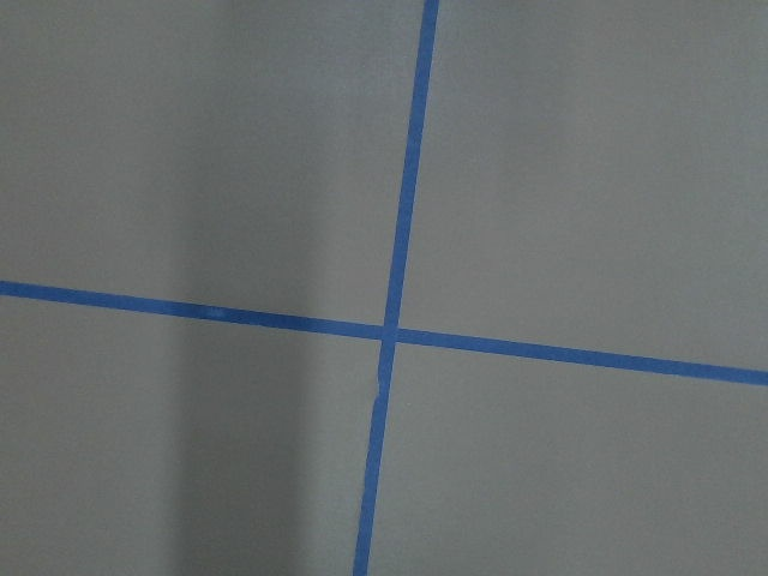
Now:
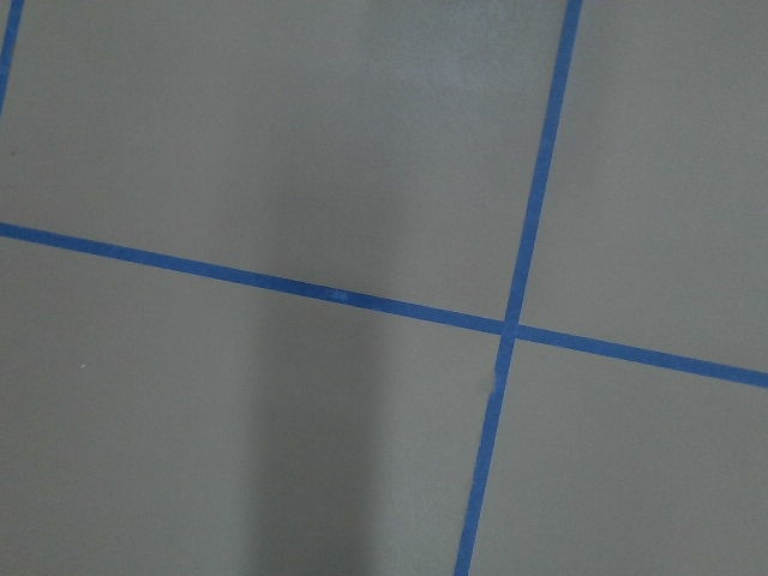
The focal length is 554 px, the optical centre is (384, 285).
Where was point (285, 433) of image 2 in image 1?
[169, 457]
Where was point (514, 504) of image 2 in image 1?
[406, 505]
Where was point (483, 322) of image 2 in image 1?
[362, 328]
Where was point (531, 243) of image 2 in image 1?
[404, 246]
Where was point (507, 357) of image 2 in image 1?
[389, 361]
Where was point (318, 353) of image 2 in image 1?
[197, 373]
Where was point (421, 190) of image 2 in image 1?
[291, 199]
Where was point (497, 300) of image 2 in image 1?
[375, 306]
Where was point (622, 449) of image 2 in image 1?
[506, 441]
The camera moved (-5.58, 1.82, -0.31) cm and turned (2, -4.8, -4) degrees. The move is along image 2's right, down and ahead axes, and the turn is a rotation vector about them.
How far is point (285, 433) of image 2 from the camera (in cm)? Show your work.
Same point in image 1: (169, 457)
Lens distortion: small
Without the rotation = (169, 457) rotated by (-2, 4.8, 4) degrees = (207, 459)
Disparity in x = 207 − 285 = -78 px
Pixels from centre = 207 − 384 = -177 px
Depth = (focal length × move right − pixels from centre × move ahead) / disparity = (554 × (-5.58) − (-177) × (-0.31)) / (-78) = (-3091.32 − 54.87) / (-78) = -3146.19 / (-78) = 40.3 cm
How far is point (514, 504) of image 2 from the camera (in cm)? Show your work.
Same point in image 1: (406, 505)
Lens distortion: small
Without the rotation = (406, 505) rotated by (-2, 4.8, 4) degrees = (437, 532)
Disparity in x = 437 − 514 = -77 px
Pixels from centre = 437 − 384 = 53 px
Depth = (focal length × move right − pixels from centre × move ahead) / disparity = (554 × (-5.58) − 53 × (-0.31)) / (-77) = (-3091.32 − (-16.43)) / (-77) = -3074.89 / (-77) = 39.9 cm
